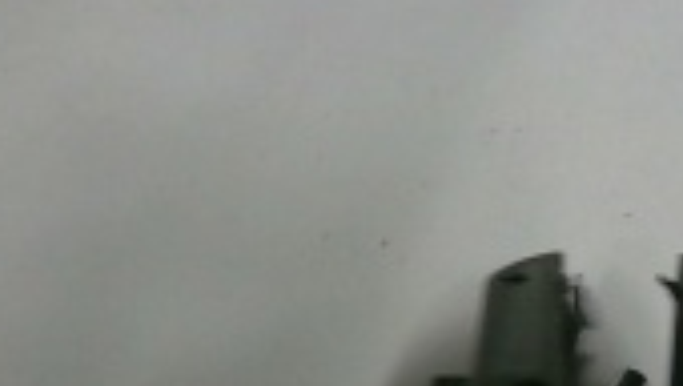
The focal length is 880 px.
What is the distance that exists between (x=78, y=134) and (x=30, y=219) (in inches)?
0.57

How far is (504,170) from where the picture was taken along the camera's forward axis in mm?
127

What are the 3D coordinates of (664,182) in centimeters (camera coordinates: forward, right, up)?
(12.6, 4.8, 0.2)

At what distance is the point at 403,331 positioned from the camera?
112mm

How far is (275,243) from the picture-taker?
120 millimetres

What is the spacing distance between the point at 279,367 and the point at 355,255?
19mm

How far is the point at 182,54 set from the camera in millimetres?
140

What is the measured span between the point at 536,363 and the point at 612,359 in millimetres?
31

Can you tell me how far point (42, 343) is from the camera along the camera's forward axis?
11.2cm

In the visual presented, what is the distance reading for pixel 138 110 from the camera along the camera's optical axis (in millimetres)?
134

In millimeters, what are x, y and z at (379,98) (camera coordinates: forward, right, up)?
(135, 6, 14)

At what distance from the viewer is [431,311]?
11.4cm

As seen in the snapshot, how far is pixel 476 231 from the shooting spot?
0.397 ft

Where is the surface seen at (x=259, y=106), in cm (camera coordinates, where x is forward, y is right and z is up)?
(13.4, -1.1, 1.2)

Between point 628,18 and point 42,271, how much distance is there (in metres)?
0.10

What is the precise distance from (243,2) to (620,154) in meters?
0.06

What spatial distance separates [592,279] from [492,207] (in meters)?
0.02

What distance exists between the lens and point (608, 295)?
115 millimetres
